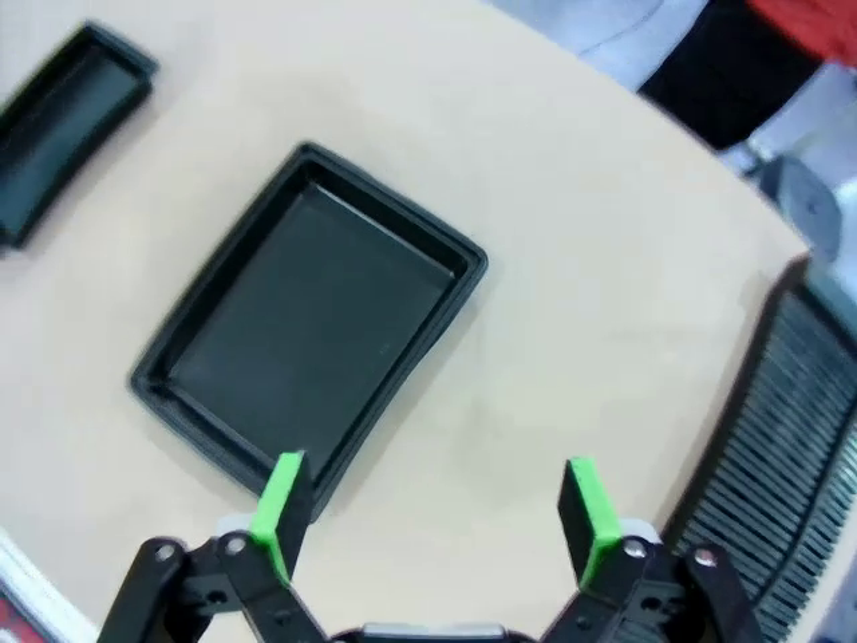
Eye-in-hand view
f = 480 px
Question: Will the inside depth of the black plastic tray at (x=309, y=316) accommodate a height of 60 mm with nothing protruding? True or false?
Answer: false

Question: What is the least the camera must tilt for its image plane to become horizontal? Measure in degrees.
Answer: 11

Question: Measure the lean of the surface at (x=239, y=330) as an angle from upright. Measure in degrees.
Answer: 87

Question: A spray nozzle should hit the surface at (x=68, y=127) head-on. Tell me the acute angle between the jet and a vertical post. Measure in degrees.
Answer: 0

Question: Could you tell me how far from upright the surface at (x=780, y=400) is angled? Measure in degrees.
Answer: 88

